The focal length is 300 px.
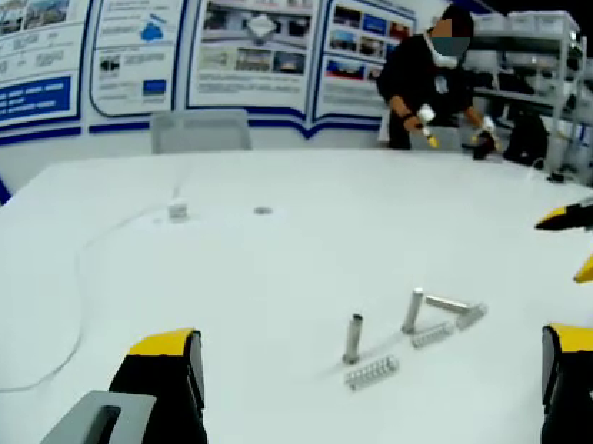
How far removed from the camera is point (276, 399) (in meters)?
0.236

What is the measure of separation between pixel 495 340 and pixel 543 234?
17.48 inches

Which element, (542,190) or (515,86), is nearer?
(542,190)

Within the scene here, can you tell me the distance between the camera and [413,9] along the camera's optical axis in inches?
86.95

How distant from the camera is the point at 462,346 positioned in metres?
0.280

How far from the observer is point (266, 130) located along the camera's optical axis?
229.9cm

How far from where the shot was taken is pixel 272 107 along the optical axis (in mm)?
2230

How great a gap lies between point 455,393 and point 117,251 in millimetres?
487

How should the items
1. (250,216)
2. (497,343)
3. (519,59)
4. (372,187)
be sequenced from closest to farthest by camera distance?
(497,343), (250,216), (372,187), (519,59)

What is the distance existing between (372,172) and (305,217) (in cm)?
46.5

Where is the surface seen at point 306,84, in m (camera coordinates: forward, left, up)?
(2.240, -0.045, 1.079)

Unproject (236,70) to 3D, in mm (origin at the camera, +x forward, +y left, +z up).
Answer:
(1997, 487, 1072)

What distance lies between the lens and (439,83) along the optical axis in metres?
1.336

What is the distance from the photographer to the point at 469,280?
39.8cm

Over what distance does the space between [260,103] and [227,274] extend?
2024 mm

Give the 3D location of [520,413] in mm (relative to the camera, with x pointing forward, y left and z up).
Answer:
(182, -189, -190)

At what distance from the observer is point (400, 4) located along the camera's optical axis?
7.071ft

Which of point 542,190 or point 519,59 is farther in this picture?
point 519,59

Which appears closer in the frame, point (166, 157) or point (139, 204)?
point (139, 204)

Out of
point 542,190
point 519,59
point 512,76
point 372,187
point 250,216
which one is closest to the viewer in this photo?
point 250,216

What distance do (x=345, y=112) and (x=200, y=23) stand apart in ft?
4.665

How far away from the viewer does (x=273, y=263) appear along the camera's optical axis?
0.442 meters

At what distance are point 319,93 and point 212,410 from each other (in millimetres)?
2423
